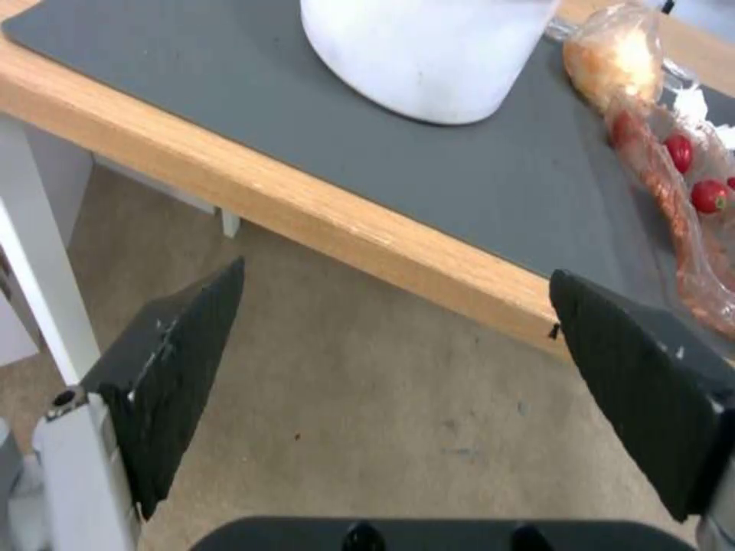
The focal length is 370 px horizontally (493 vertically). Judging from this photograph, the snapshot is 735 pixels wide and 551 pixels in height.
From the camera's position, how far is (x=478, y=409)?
38.74 inches

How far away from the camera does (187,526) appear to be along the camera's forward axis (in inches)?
27.98

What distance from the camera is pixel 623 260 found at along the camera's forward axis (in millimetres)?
265

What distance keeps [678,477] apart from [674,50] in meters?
0.714

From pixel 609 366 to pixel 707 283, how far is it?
8.28 inches

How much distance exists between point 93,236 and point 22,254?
0.778m

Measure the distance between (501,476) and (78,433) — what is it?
0.992 meters

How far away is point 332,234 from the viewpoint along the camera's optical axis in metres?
0.227

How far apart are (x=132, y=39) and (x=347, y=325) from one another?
0.811 m

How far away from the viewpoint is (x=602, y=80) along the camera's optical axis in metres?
0.359

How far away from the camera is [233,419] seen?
0.827 m

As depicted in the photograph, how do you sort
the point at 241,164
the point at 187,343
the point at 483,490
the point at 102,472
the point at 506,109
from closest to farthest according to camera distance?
the point at 102,472
the point at 187,343
the point at 241,164
the point at 506,109
the point at 483,490

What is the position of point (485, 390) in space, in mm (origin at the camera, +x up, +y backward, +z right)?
(-237, -1022, 334)

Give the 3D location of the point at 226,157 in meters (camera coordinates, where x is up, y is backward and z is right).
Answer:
(0.054, -0.225, -0.083)

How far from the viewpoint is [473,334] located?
1123 millimetres

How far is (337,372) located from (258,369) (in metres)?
0.192

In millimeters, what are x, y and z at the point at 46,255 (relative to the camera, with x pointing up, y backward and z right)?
(14, -354, -303)

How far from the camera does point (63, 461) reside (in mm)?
63

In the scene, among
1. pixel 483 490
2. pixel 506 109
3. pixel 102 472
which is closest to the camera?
pixel 102 472

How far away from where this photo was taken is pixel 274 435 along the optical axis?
83.1 centimetres

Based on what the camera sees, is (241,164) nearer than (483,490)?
Yes

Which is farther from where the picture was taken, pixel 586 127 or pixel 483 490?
pixel 483 490

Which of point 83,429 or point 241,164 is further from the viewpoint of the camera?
point 241,164
